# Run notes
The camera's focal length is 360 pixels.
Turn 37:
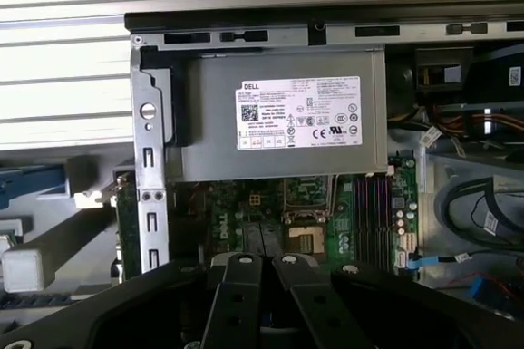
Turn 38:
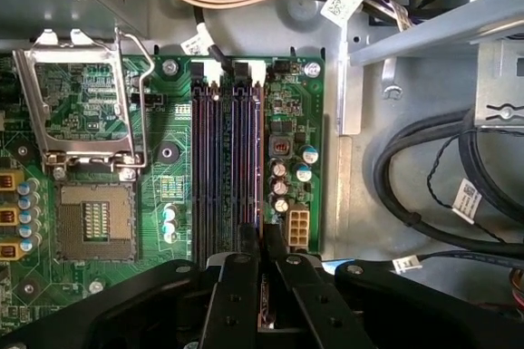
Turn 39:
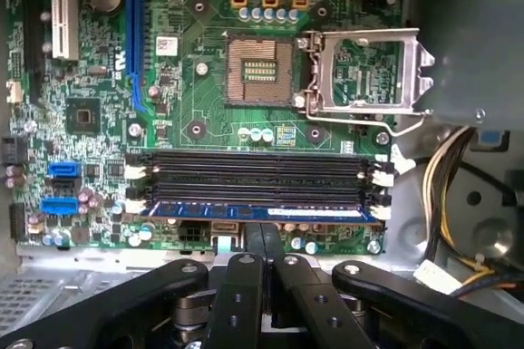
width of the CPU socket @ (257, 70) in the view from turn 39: 4 centimetres.
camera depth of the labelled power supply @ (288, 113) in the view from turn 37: 22 centimetres.
